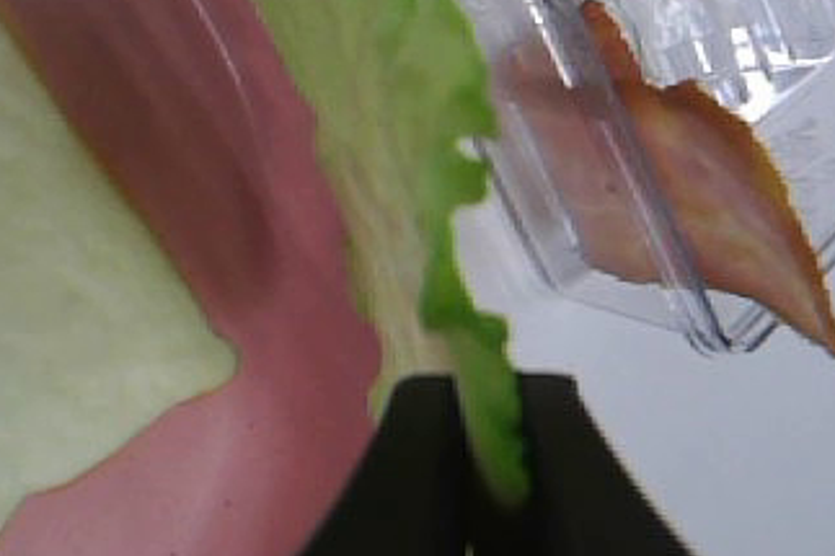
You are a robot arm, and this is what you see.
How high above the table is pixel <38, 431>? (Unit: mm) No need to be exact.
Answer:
Its height is 25 mm.
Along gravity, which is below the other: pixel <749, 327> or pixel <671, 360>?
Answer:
It's pixel <671, 360>.
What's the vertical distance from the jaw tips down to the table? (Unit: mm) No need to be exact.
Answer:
I'd estimate 115 mm.
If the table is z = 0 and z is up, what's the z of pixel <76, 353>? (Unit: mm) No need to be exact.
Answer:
It's 25 mm up.
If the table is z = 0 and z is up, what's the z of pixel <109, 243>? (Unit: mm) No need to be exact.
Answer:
Its height is 24 mm.
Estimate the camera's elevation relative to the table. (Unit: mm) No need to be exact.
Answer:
The camera is at 212 mm.
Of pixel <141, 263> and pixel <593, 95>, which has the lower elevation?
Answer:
It's pixel <141, 263>.
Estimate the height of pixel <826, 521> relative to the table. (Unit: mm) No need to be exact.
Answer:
Its height is 0 mm.
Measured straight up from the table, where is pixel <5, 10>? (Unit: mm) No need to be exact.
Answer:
It's 19 mm up.
